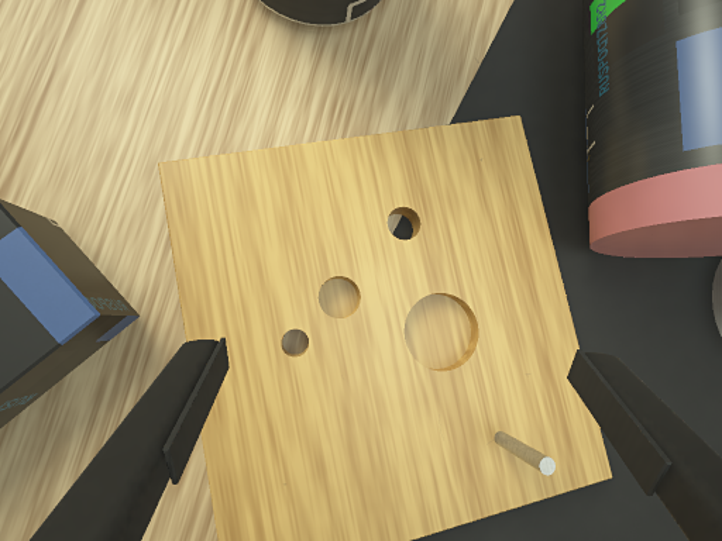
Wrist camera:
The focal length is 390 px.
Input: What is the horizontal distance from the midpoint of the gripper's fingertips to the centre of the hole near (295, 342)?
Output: 0.021m
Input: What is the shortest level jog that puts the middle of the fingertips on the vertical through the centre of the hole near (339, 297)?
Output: 0.016m
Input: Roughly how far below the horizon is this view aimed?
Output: 79°
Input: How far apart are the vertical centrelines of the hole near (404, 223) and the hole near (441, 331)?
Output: 0.042m
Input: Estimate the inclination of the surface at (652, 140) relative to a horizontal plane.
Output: 69°
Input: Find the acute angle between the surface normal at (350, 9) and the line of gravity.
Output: 90°
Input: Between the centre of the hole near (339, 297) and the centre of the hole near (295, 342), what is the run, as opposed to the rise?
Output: 0.022m
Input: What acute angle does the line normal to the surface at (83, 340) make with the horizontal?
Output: 0°
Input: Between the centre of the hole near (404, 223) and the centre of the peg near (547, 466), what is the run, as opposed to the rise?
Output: 0.085m
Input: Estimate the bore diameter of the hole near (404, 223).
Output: 0.013m
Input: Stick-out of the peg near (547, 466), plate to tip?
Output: 0.028m
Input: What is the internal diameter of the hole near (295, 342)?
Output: 0.010m
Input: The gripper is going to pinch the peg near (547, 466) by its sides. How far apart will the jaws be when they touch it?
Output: 0.005m
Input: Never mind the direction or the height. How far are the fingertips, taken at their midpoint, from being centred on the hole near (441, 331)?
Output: 0.032m
